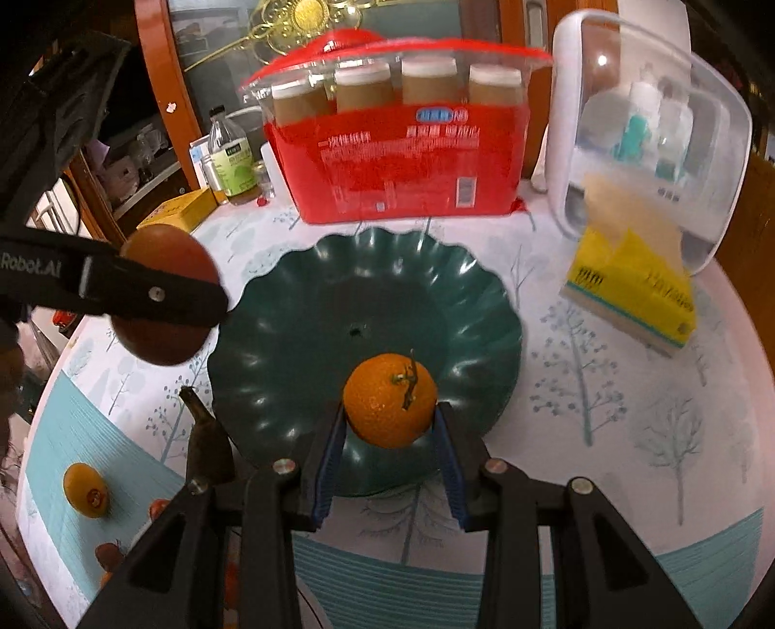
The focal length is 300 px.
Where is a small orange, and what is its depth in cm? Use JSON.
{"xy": [390, 399], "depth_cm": 10.6}
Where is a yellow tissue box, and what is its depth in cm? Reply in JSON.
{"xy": [635, 291], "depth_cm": 17.8}
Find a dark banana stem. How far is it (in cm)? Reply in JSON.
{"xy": [196, 411], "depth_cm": 15.7}
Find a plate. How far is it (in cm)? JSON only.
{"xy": [368, 310], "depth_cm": 24.6}
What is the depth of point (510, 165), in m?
0.268
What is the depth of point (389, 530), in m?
0.146
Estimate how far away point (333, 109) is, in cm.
24.0
